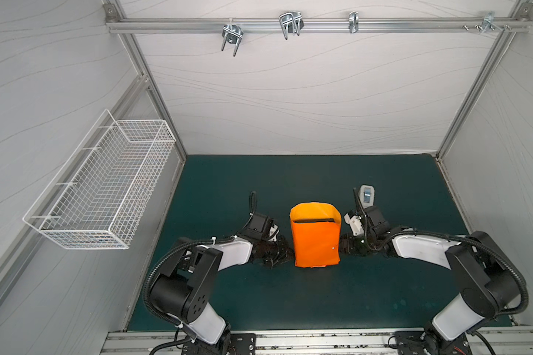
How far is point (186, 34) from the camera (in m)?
0.871
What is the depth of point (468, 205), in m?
1.107
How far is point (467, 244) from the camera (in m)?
0.527
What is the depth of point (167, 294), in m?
0.461
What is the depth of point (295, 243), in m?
0.832
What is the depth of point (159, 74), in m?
0.971
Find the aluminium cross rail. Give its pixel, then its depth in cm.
(504, 24), 82.9 cm
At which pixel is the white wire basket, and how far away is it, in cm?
(101, 195), 70.3 cm
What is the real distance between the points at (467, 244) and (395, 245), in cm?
17.3
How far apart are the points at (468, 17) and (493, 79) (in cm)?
24.7
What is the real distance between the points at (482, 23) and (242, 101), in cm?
81.9
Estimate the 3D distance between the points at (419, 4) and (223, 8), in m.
0.587
